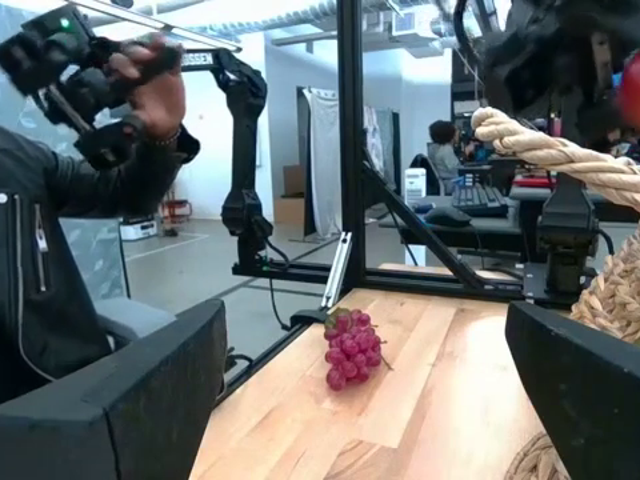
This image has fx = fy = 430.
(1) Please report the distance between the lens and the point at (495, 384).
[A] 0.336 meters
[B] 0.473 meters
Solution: B
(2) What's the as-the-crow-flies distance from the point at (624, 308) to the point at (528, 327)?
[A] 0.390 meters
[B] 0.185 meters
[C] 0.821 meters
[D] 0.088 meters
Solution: B
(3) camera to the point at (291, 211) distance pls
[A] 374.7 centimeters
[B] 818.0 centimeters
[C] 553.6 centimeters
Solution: C
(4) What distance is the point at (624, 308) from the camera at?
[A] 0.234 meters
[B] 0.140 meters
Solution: A
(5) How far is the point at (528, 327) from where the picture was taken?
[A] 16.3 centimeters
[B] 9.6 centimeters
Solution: B
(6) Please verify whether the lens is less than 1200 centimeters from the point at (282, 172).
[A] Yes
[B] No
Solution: A
